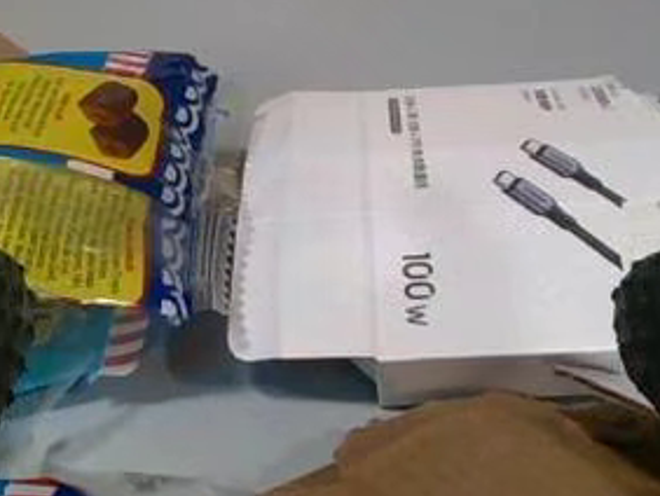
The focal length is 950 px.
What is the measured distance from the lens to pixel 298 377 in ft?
0.70

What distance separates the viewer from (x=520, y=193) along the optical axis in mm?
224

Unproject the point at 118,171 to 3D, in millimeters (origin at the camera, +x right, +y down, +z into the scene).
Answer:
(-48, -17, 210)

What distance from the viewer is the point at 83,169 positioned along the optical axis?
0.681 feet

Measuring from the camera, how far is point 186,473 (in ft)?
0.64

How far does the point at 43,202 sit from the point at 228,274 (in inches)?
1.70

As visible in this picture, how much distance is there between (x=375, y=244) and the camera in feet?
0.70

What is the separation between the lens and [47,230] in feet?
0.65

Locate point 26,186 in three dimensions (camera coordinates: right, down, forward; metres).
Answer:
(-0.066, -0.013, 0.202)

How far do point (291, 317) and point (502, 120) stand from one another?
0.08 meters

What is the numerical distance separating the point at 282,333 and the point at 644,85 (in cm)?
16.5

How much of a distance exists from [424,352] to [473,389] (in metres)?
0.01

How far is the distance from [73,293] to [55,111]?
4.9 centimetres

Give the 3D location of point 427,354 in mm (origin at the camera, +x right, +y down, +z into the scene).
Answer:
(19, 21, 193)

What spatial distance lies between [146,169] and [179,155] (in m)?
0.01

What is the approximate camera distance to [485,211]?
0.22 m

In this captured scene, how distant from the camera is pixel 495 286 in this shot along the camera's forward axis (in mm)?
205

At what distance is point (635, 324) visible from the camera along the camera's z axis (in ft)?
0.35
